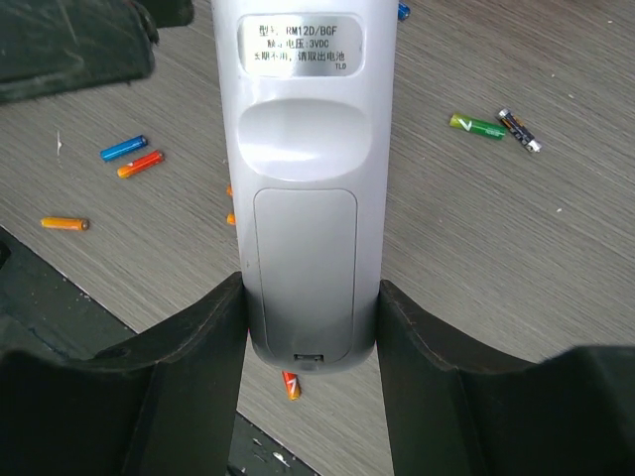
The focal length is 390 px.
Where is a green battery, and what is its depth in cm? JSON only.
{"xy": [459, 121], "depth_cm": 30.5}
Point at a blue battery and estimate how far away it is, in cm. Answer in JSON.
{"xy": [137, 143], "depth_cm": 34.6}
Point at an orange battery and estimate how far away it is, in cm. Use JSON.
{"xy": [149, 161], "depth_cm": 34.5}
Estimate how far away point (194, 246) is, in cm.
34.4
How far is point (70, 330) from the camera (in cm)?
35.7
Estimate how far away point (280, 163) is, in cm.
9.8
